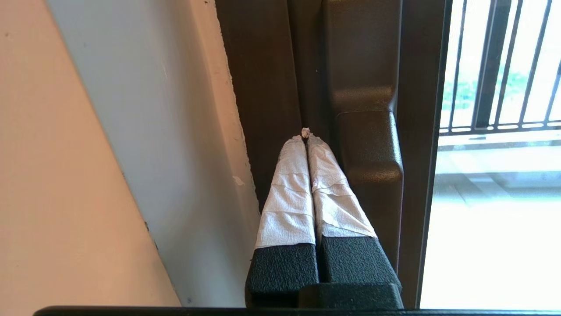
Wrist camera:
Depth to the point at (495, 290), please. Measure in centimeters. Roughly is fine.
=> 105 centimeters
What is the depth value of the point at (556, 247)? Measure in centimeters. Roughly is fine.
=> 114 centimeters
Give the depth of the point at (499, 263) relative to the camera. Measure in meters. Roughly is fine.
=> 1.13 meters
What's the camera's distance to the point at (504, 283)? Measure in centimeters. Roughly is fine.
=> 106 centimeters
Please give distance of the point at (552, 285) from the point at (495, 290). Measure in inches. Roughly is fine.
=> 8 inches
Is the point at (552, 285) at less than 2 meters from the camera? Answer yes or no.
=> Yes
